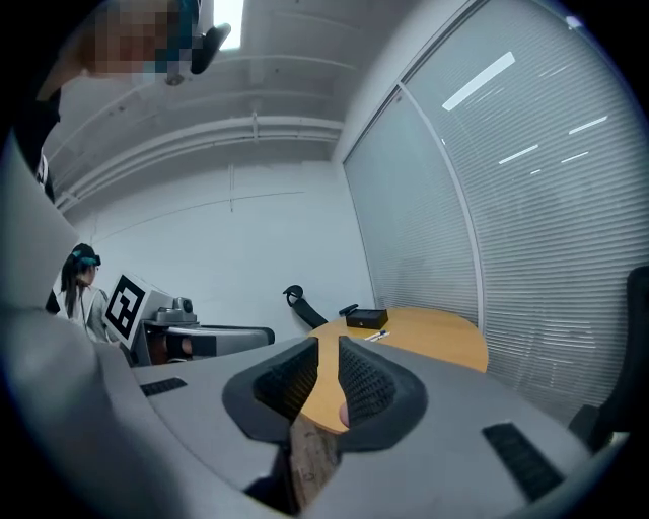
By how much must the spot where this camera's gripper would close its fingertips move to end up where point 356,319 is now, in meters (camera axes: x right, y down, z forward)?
(0.231, 0.380, 0.940)

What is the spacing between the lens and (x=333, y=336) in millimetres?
1001

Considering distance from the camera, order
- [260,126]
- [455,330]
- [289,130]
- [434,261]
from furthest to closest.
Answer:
[289,130], [260,126], [434,261], [455,330]

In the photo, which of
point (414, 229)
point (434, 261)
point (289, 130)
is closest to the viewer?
point (434, 261)

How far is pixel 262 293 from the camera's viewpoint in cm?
175.1

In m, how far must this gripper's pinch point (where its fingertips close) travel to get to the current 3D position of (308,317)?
1.429

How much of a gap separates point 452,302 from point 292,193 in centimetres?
210.0

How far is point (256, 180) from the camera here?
6.067 feet

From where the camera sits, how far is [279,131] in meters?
1.522

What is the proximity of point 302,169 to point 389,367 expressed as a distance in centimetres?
241.6

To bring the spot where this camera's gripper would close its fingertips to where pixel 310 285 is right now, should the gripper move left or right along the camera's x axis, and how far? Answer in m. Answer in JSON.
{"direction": "left", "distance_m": 0.175}

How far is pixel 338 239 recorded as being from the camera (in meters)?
2.036

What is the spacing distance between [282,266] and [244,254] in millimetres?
482

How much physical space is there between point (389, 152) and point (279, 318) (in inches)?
83.90

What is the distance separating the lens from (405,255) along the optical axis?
1259 millimetres

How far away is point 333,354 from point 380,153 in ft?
5.528

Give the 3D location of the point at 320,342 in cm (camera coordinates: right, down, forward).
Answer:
(-2.9, 55.0, 94.6)

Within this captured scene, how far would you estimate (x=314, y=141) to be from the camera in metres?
2.149

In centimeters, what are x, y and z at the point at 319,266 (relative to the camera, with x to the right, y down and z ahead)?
(-6.8, 8.4, 195.1)

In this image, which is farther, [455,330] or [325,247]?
[325,247]

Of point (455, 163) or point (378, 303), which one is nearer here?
point (455, 163)

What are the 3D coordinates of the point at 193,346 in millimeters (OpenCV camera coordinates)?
(-122, 80, 104)

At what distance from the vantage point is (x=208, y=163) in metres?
1.681

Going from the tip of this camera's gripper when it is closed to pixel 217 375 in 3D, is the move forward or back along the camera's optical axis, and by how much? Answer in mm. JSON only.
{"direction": "back", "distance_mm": 64}

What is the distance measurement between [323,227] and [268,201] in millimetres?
817

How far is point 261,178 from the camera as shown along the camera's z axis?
1.868 metres

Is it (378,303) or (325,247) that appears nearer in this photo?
(378,303)
